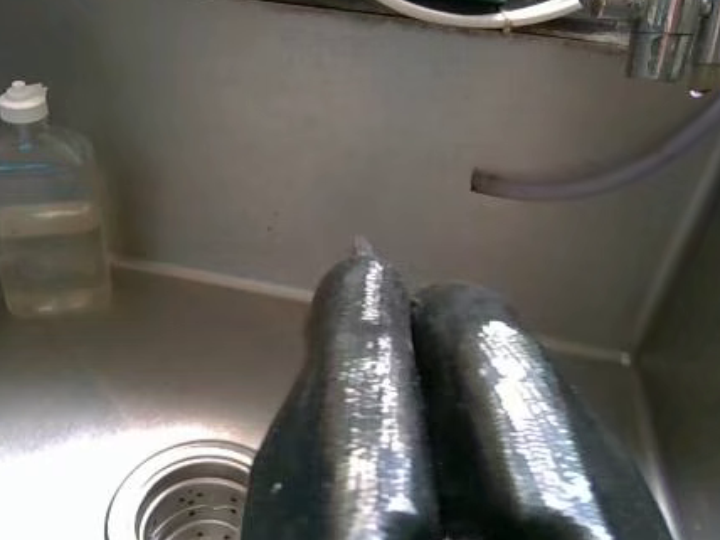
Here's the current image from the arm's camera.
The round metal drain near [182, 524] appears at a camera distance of 39.3 centimeters.
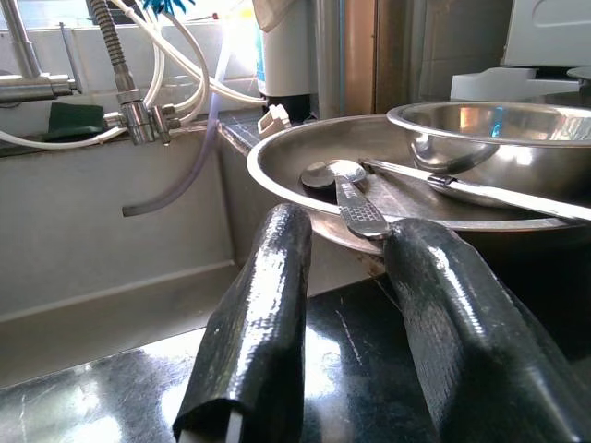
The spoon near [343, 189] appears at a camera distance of 16.6 centimeters.
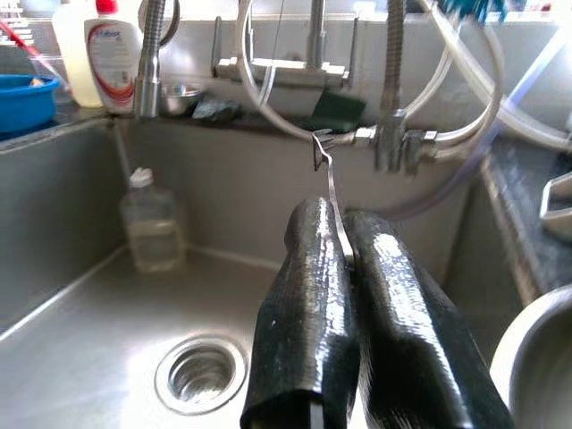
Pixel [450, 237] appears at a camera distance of 44.9 centimeters.
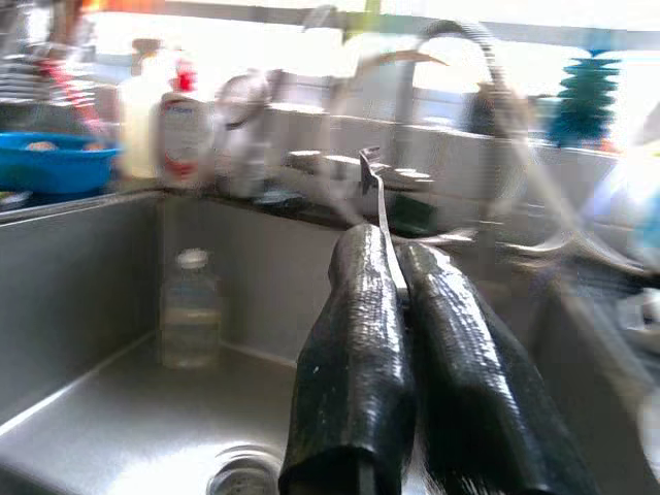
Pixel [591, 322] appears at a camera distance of 34.0 centimeters.
